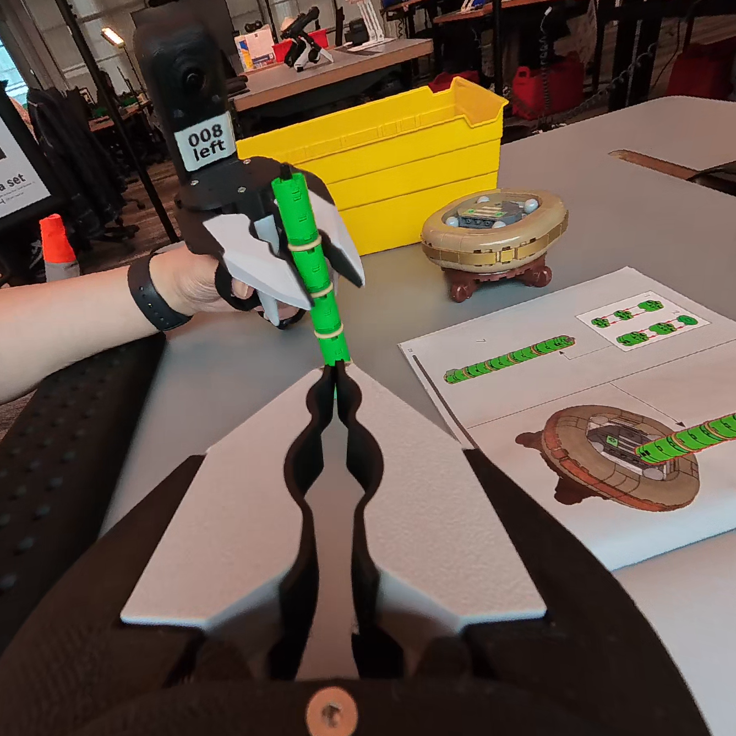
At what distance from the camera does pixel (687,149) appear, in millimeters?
504 mm

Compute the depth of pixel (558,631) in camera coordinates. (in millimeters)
61 mm

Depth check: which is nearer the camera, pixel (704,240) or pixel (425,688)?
pixel (425,688)

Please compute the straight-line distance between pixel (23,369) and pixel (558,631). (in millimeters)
415 mm

